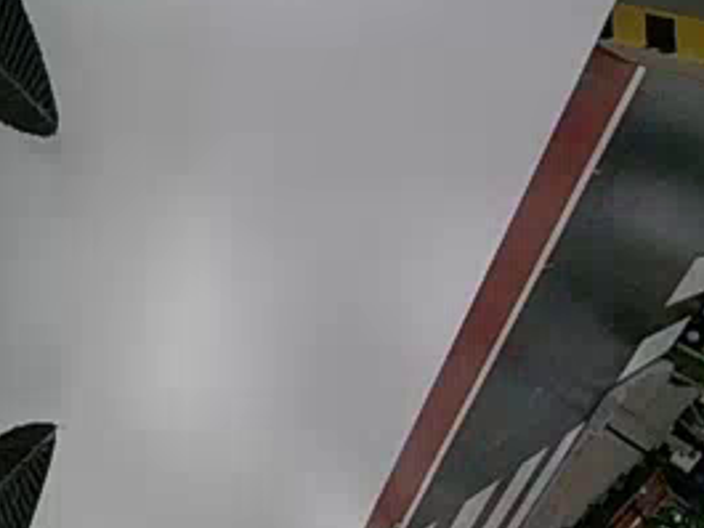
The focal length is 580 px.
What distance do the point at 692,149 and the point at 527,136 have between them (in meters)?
4.038

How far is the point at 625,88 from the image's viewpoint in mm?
2647

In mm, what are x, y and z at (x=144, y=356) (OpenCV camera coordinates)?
(-105, 47, 279)

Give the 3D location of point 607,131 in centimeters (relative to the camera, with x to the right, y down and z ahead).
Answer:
(112.8, -59.3, 273.0)

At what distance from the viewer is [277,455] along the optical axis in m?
0.422

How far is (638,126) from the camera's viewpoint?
9.935 feet

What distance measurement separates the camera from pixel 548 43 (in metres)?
0.405

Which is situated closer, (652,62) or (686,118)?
(652,62)

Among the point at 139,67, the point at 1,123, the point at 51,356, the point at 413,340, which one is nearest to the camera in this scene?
the point at 1,123

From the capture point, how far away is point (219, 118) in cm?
24.4

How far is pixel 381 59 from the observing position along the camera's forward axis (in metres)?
0.298

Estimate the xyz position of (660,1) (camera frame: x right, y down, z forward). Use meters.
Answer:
(0.889, -0.767, 1.800)

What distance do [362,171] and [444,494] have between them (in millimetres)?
3869

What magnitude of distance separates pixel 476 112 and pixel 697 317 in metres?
8.554

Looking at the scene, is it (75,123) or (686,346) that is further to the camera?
(686,346)

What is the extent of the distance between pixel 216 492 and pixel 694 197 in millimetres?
4975

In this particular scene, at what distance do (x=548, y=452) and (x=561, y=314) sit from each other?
7.838ft

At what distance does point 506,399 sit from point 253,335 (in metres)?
3.608

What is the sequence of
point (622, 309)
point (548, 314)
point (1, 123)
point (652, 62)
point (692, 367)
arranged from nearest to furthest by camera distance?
point (1, 123) < point (652, 62) < point (548, 314) < point (622, 309) < point (692, 367)

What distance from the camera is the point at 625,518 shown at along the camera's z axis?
31.838 ft

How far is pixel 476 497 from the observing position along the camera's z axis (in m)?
4.430

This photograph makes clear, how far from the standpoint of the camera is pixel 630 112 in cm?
287.8

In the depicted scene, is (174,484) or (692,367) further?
(692,367)
